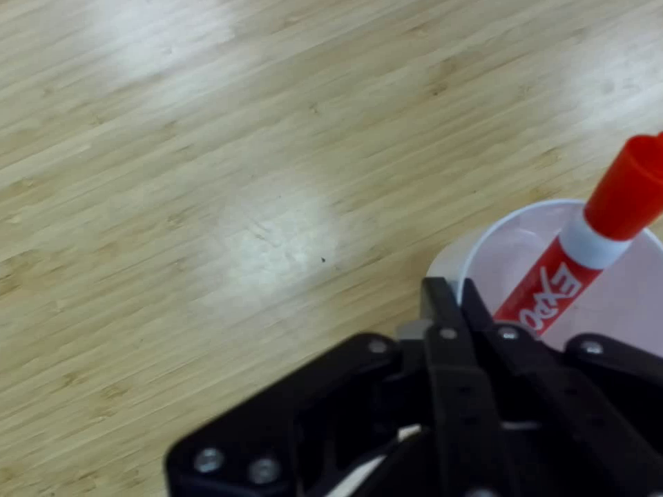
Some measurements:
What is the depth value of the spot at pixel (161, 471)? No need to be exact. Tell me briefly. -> About 0.08 m from the camera.
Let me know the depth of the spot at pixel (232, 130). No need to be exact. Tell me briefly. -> Roughly 0.29 m from the viewpoint.
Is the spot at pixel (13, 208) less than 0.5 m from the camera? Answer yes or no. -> yes
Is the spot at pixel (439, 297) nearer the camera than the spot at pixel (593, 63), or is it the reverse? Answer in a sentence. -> It looks like the spot at pixel (439, 297) is nearer.
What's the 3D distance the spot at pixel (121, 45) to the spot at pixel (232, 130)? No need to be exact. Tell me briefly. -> 0.08 m
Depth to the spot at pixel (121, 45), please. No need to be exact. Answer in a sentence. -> It's about 0.29 m away.
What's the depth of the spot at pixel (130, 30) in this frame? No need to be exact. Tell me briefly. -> Close to 0.29 m.
